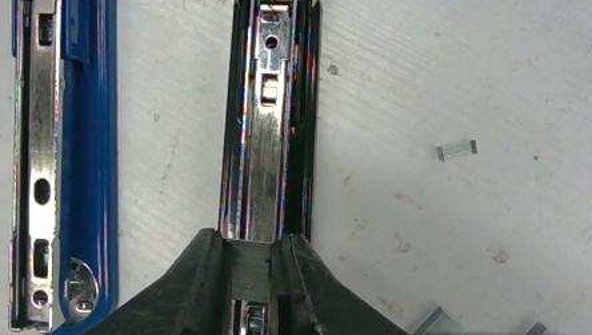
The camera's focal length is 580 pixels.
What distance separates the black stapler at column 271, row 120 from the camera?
Maybe 19.3 centimetres.

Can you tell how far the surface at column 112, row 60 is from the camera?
It's roughly 21.6 centimetres from the lens.

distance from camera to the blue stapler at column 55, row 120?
Maybe 19.3 centimetres.

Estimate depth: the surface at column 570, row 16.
21.6 centimetres.

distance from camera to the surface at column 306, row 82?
About 20.6 centimetres from the camera.

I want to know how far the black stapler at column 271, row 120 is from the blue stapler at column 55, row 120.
About 7.4 centimetres.

